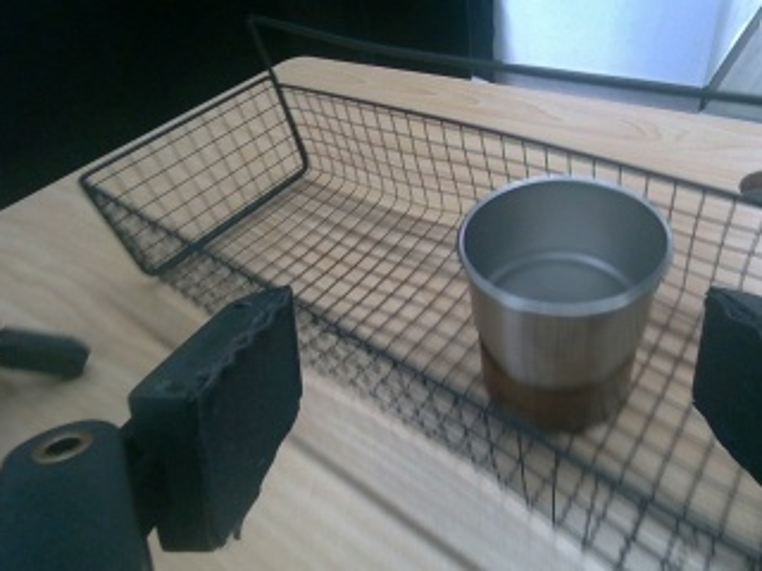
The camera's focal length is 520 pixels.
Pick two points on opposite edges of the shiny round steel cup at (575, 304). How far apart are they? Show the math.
Actual size ≈ 6.8 cm
Edges: (465, 269), (644, 327)
Size in pixels = √((644 − 465)² + (327 − 269)²) = 188 px
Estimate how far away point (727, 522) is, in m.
0.192
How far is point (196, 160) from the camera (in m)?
0.466
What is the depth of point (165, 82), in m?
1.193
